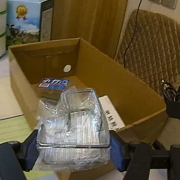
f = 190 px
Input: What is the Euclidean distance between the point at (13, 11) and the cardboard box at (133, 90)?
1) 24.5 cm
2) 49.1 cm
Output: 2
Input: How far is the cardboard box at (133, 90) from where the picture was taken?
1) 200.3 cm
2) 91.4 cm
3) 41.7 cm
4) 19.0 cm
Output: 3
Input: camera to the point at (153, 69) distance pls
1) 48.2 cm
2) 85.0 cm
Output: 2
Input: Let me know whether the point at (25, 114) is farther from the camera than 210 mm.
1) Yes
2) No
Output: 1
